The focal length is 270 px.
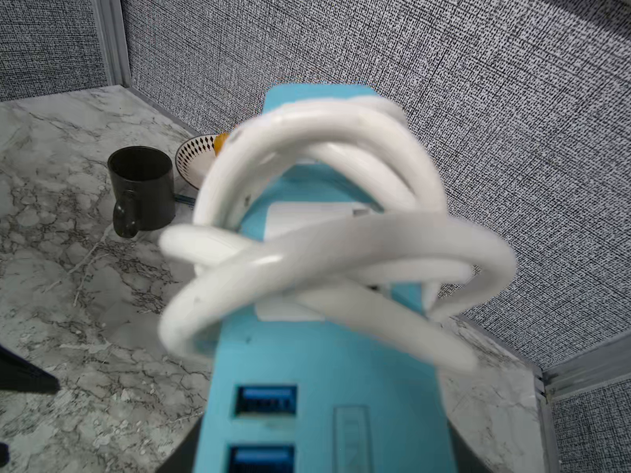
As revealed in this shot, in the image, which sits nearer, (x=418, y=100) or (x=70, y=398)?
(x=70, y=398)

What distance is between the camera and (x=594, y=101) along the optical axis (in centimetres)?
30.3

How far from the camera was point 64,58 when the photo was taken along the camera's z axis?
61.6cm

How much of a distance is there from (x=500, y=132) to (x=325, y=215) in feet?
1.351

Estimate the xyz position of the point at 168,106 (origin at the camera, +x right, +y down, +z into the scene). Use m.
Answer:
(-0.387, -0.321, 0.704)

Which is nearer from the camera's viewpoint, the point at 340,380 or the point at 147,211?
the point at 340,380

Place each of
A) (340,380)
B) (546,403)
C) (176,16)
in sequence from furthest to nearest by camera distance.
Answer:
(176,16), (546,403), (340,380)

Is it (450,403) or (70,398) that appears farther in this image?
(450,403)

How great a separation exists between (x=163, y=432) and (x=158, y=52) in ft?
2.447

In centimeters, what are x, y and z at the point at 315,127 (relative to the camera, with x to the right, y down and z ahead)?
(0.0, -2.4, 6.1)

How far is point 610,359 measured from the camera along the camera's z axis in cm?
40.0

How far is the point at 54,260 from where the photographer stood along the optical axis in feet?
1.253

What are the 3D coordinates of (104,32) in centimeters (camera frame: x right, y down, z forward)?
(-50.7, -45.9, 64.0)

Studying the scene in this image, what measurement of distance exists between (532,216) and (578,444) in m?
0.390

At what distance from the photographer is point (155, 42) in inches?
25.26

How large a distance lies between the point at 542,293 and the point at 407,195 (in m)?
0.505

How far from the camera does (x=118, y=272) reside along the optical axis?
39.9cm

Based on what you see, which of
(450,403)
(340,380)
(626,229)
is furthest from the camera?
(450,403)

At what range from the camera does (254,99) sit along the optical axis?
0.567 meters

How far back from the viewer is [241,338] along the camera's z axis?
65mm

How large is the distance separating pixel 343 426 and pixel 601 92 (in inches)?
18.00

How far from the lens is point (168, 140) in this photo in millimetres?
645

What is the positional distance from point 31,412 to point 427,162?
42.4 cm
